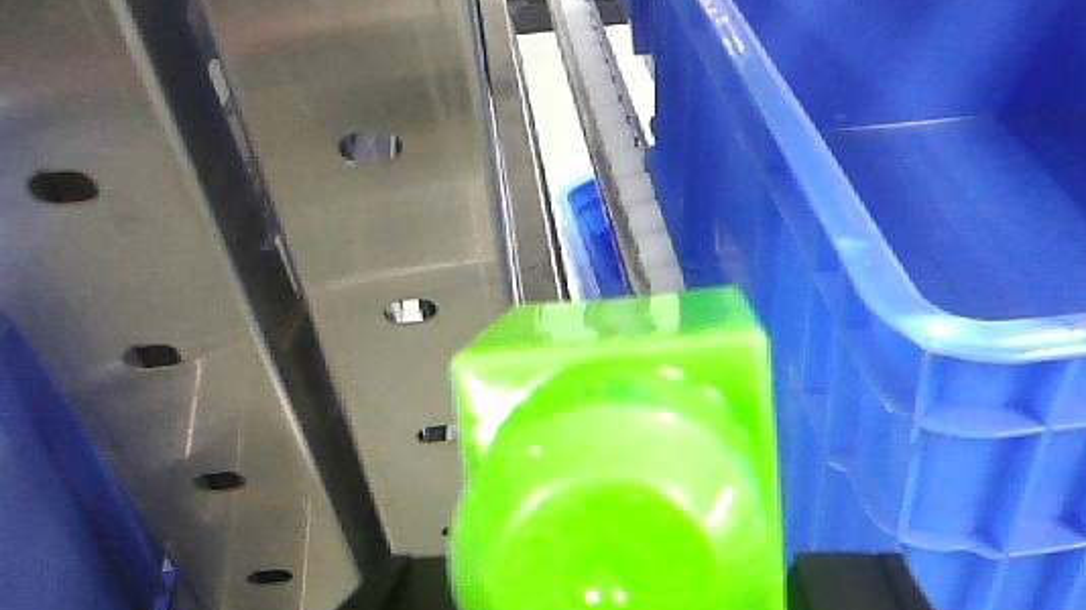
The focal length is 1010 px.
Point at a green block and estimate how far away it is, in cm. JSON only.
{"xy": [621, 568], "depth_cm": 8.2}
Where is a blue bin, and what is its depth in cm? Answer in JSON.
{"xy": [979, 135], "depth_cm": 65.1}
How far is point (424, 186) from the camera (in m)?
0.23
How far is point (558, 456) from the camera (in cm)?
8.3
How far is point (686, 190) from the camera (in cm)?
50.9
